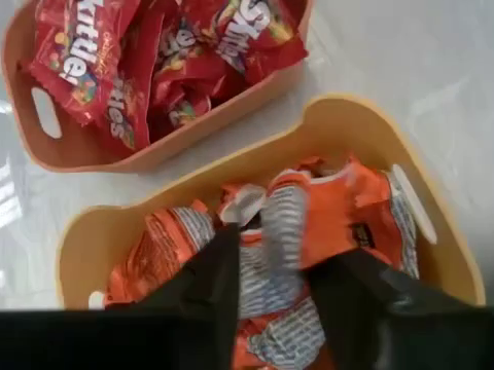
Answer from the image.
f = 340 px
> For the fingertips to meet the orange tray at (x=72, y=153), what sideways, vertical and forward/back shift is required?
The move is 10.2 centimetres left, 0.9 centimetres up and 7.7 centimetres forward.
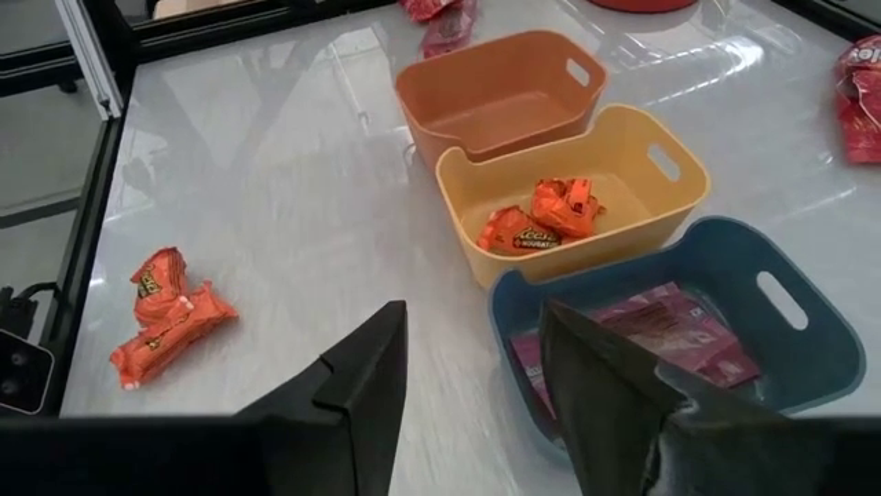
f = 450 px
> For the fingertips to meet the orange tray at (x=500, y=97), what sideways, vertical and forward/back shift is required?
The move is 4.5 centimetres right, 4.0 centimetres up and 34.1 centimetres forward.
